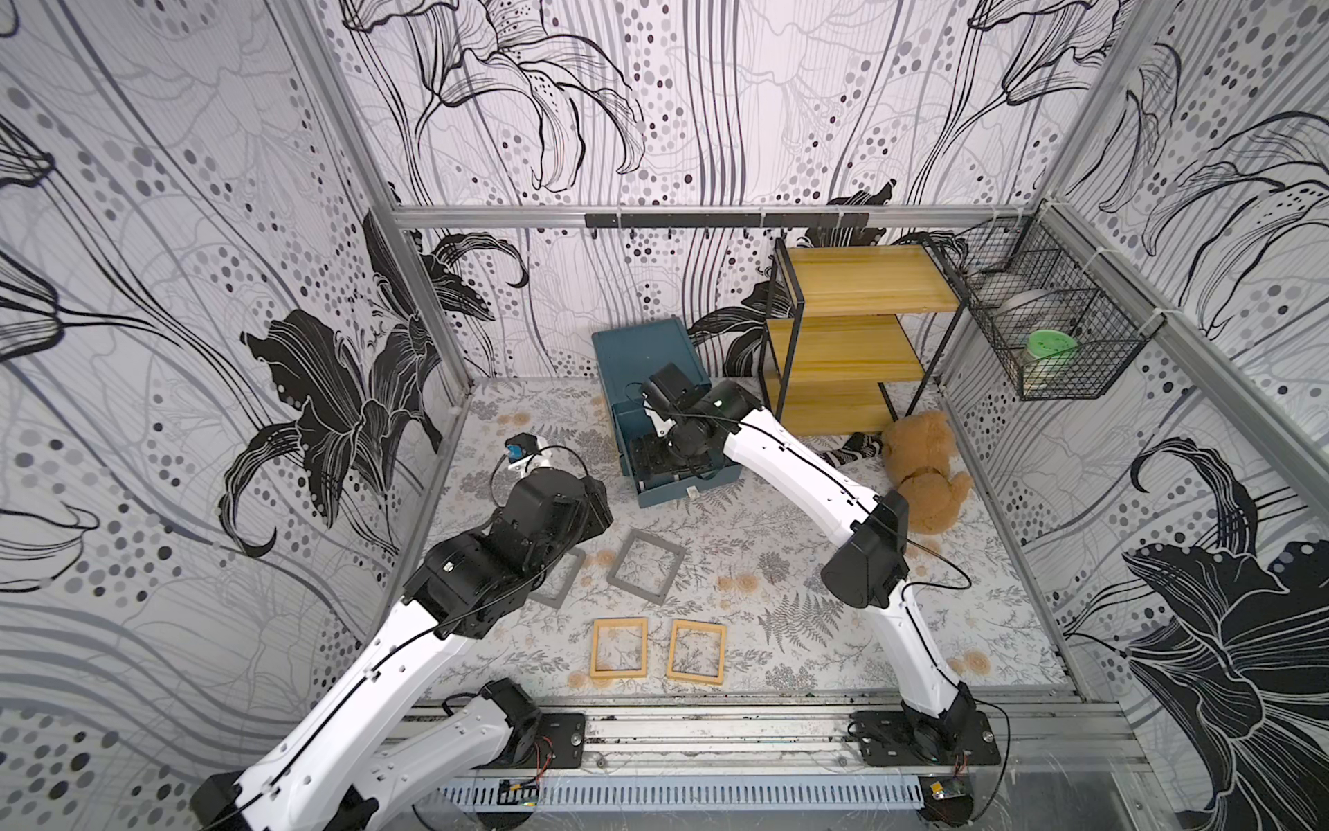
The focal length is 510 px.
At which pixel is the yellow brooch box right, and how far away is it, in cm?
(698, 649), 84.0 cm
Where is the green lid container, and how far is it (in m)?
(1043, 342), 0.809 m
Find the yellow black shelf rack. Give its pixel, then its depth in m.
(853, 336), 1.082 m
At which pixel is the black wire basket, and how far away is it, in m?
(1053, 307), 0.802 m
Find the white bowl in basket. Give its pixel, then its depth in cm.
(1013, 302), 83.4 cm
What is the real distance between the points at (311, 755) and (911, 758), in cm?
74.2
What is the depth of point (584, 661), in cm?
82.9
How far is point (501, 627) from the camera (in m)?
0.870
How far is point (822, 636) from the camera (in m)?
0.851
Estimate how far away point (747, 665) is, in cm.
82.2
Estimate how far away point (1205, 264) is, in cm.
65.7
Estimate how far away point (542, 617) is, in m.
0.876
